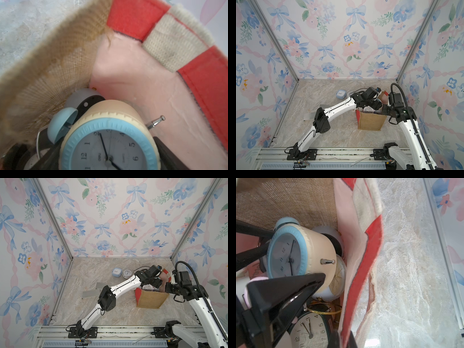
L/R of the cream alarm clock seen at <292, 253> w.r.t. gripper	Left
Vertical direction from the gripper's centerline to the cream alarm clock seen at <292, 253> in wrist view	Up
